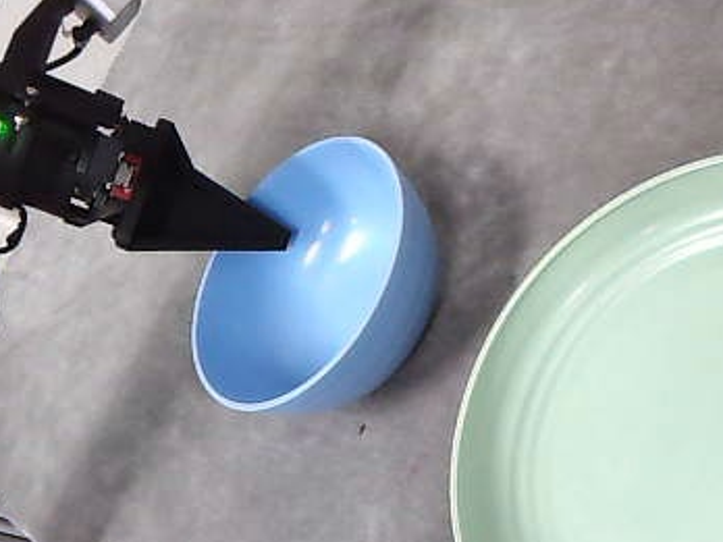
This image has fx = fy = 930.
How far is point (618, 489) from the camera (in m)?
0.33
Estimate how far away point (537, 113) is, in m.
0.44
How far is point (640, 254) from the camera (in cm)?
35.6
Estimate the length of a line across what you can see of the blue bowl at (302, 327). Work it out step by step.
True size: about 12.8 cm
Opposite edges: (242, 409), (398, 171)
Apparent size = sqrt((398 - 242)^2 + (409 - 171)^2) = 285 px
